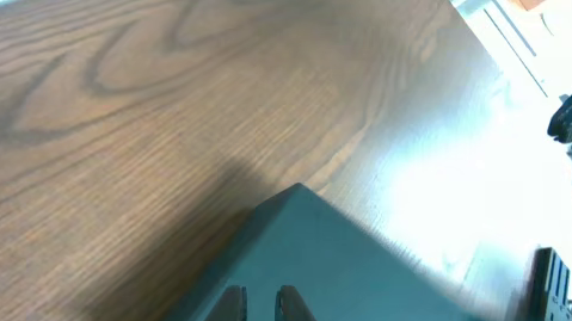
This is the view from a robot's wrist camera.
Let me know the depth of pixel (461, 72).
31.4 inches
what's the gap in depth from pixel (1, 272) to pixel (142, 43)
5.4 inches
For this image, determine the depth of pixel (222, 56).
18.2 inches
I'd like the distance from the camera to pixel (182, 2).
18.1 inches
